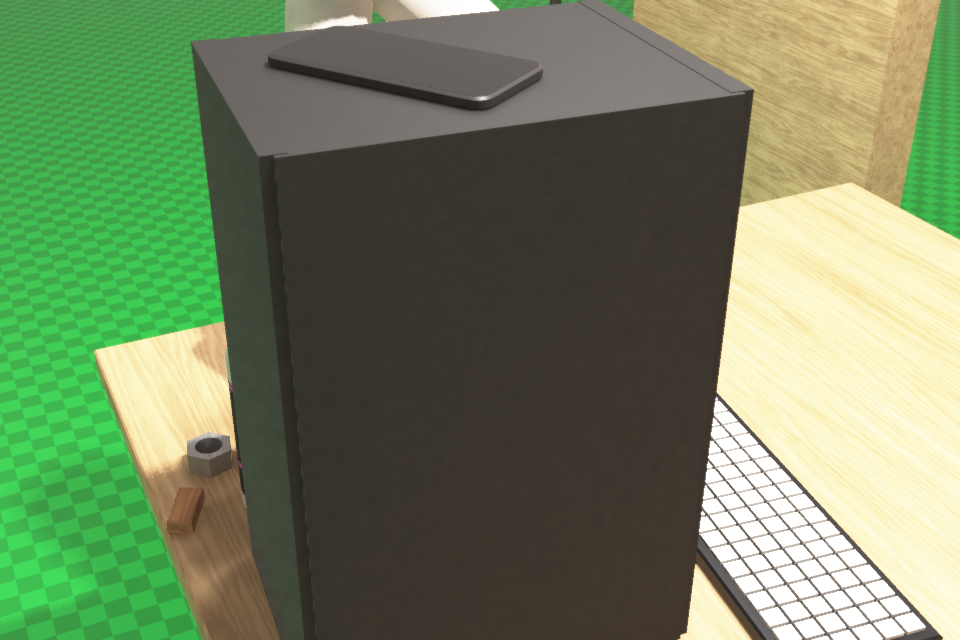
Along the optical axis, what's the offset from the phone at 408,67 to the block at 185,510? No need to be exact. about 312 millimetres
whether the keyboard at 789,552 is farther from the viewer than the spot at pixel 775,357 no
From the camera's viewpoint, is the spot at pixel 847,35 closer in than the nut at 209,454? no
I'd like to know the distance between the keyboard at 789,552 and the phone at 408,67. No need to be exact. about 521 millimetres
How far from the camera would you say the spot at pixel 802,482 is? No need to be exact. about 1079 millimetres
Looking at this photo, would you say the spot at pixel 741,301 is nearer to the camera than the spot at pixel 777,631? no
How far back from the lens is the spot at pixel 425,214? No need to be exact. about 655 millimetres
